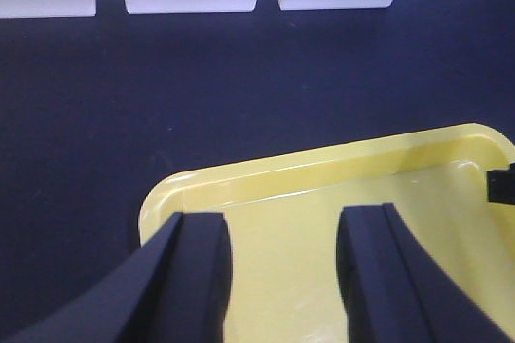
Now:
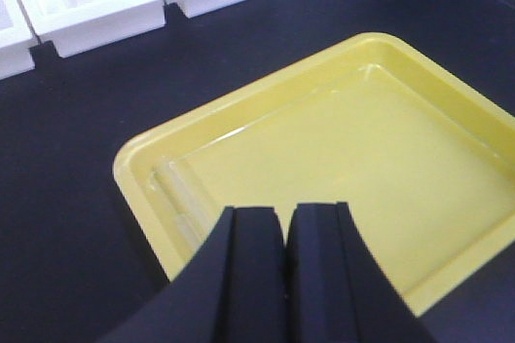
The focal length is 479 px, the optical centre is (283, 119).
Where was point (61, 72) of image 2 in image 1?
[123, 31]
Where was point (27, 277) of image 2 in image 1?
[14, 300]
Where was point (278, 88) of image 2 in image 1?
[355, 162]
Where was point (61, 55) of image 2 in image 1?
[129, 10]
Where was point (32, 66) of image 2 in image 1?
[93, 13]
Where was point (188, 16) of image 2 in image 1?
[282, 7]
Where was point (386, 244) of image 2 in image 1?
out of view
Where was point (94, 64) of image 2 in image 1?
[161, 36]
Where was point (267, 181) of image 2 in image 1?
[303, 276]
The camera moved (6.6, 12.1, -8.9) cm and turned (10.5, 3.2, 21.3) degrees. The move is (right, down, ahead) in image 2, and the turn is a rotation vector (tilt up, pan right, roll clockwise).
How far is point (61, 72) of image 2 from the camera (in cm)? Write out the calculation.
Same point in image 1: (123, 31)
Lens distortion: small
Without the rotation = (123, 31) rotated by (-10.5, -3.2, -21.3) degrees = (89, 187)
Disparity in y = 187 - 72 = 115 px
Pixels from centre = 187 - 119 = 68 px
Depth = (focal length × move down - pixels from centre × move ahead) / disparity = (479 × 12.1 - 68 × (-8.9)) / 115 = (5795.9 - (-605.2)) / 115 = 6401.1 / 115 = 55.7 cm
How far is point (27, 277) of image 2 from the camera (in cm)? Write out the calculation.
Same point in image 1: (14, 300)
Lens distortion: small
Without the rotation = (14, 300) rotated by (-10.5, -3.2, -21.3) degrees = (60, 523)
Disparity in y = 523 - 277 = 246 px
Pixels from centre = 523 - 119 = 404 px
Depth = (focal length × move down - pixels from centre × move ahead) / disparity = (479 × 12.1 - 404 × (-8.9)) / 246 = (5795.9 - (-3595.6)) / 246 = 9391.5 / 246 = 38.2 cm
